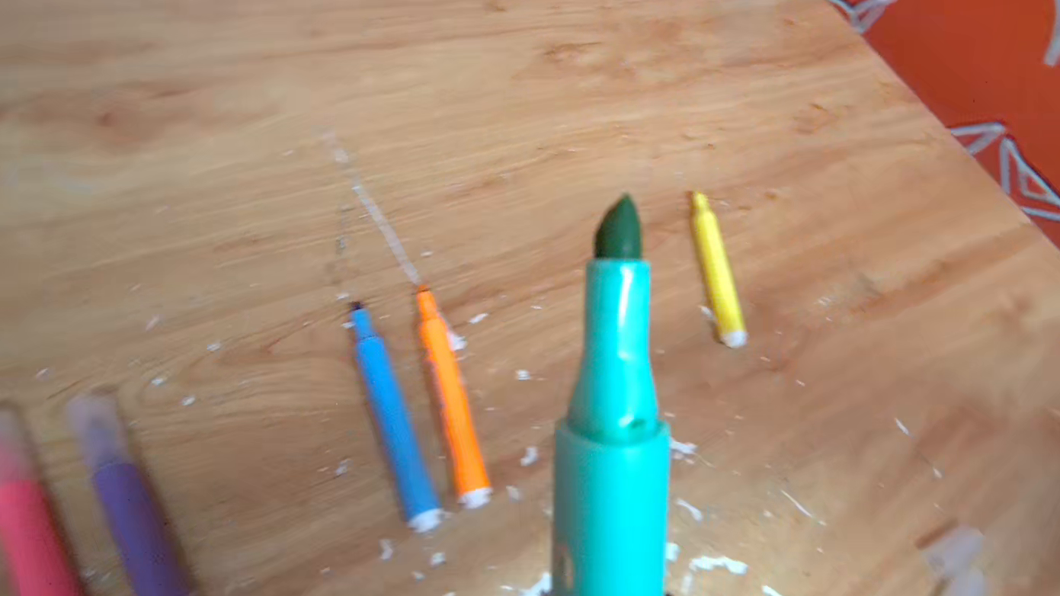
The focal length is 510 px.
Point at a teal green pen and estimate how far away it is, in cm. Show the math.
Location: (612, 434)
Endpoints: (554, 500), (667, 503)
Span in pixels = √((667 − 554)² + (503 − 500)²) = 113 px
Real span ≈ 1.4 cm
Distance = focal length × real span ÷ span in pixels = 510 × 1.4 ÷ 113 = 6.3 cm
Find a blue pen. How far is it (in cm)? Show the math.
Location: (383, 393)
Endpoints: (353, 303), (429, 529)
Span in pixels = √((429 − 353)² + (529 − 303)²) = 238 px
Real span ≈ 12.3 cm
Distance = focal length × real span ÷ span in pixels = 510 × 12.3 ÷ 238 = 26.4 cm
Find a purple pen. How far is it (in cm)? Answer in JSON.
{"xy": [134, 517], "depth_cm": 21.9}
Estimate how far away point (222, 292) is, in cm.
28.1
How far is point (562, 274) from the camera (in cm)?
33.8
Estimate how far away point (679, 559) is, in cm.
27.4
